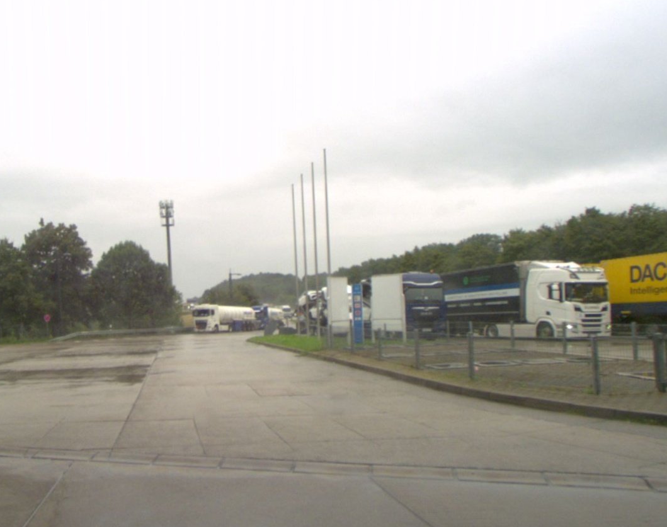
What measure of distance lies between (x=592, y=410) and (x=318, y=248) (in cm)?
2369

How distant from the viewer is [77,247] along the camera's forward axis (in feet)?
177

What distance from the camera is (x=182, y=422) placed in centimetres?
862

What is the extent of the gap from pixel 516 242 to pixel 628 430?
5728 cm

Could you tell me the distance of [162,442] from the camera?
7157 mm

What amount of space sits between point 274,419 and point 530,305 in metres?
25.2

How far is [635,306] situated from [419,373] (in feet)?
70.3

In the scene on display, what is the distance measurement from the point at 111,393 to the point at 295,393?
4.14 meters

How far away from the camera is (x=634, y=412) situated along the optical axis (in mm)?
9212

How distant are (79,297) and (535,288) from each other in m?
41.8

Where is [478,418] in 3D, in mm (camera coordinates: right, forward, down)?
(2107, 9616, 2445)

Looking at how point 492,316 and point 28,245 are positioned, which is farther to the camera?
point 28,245

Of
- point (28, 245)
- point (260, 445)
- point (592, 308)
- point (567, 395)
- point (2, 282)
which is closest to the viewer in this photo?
point (260, 445)

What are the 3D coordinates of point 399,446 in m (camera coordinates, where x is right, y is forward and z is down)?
(0.72, 7.37, 2.28)

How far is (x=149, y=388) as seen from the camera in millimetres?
12882

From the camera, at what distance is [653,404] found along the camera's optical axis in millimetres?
9860

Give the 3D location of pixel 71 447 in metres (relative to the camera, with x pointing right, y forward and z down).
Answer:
(-3.43, 6.73, 2.39)

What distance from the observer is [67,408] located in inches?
391

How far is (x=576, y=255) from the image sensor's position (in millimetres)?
58777

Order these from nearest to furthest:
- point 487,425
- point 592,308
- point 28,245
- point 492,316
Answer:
point 487,425 < point 592,308 < point 492,316 < point 28,245

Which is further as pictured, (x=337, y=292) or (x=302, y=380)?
(x=337, y=292)

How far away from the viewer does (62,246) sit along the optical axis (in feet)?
176
